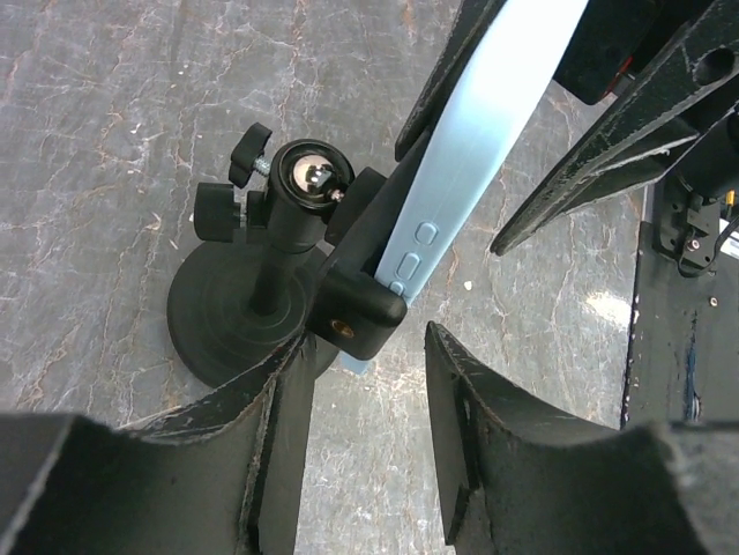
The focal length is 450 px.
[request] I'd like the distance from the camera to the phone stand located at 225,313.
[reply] 11 inches
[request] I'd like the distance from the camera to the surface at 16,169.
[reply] 11 inches
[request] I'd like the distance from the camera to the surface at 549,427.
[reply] 3 inches
